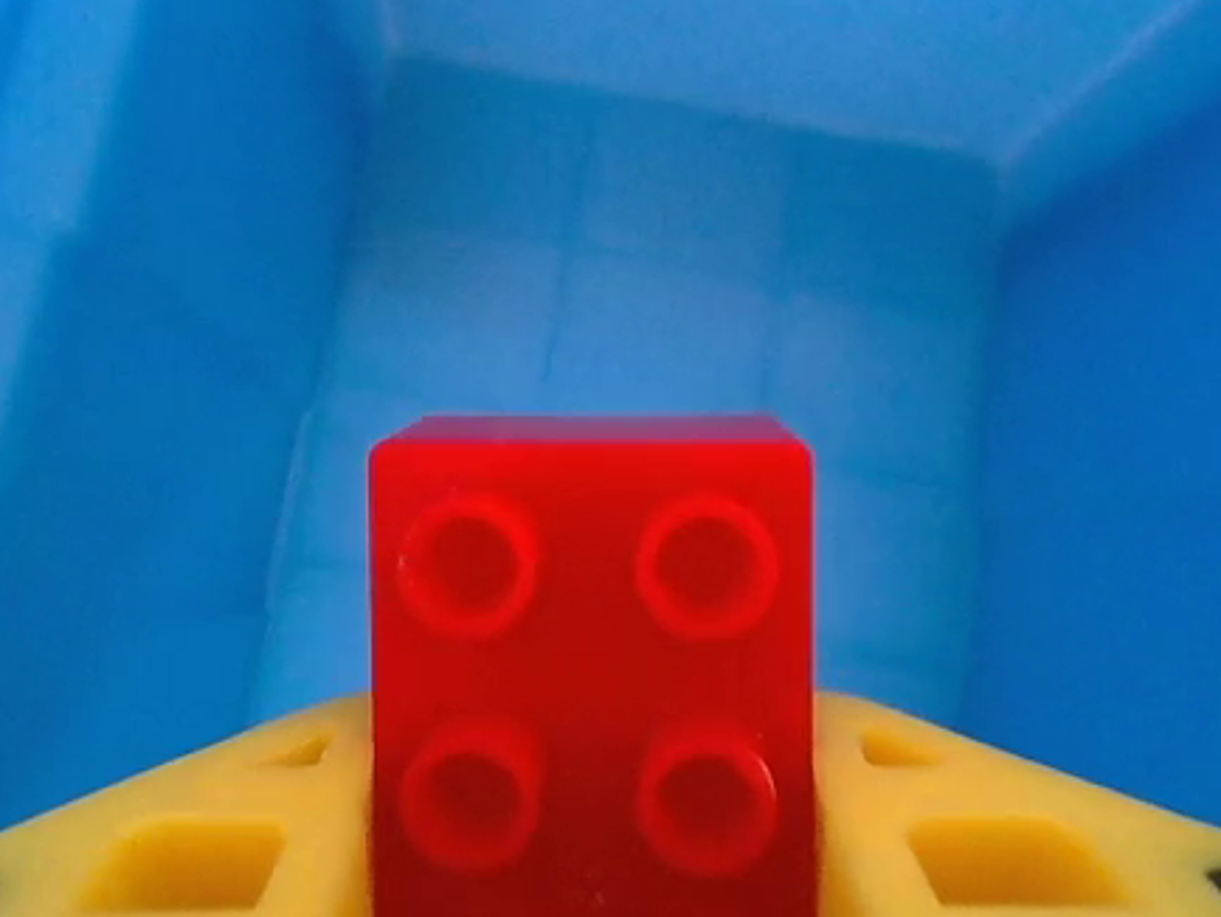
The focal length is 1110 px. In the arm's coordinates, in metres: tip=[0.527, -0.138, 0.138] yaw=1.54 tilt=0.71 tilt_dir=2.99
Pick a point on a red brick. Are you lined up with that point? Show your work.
Red brick: pixel (592, 732)
Going straight down, the gripper lands at: (595, 759)
Offset right in the image ≈ -0.002 m
Offset up in the image ≈ 0.004 m
Image right, in the arm's axes = (cos(yaw), sin(yaw)) = (cos(1.54), sin(1.54)) = (0.031, 1.000)
Image up, in the arm's axes = (-sin(yaw), cos(yaw)) = (-1.000, 0.031)
Move = offset right × image right + offset up × image up = -0.002 × (0.031, 1.000) + 0.004 × (-1.000, 0.031) = (-0.004, -0.002) m
Goal = tip + move = (0.527, -0.138) + (-0.004, -0.002) = (0.523, -0.140) m
Distance to move = √((-0.004)² + (-0.002)²) = 0.004 m
Lined up (within 0.02 m)? 0.004 < 0.02, so yes
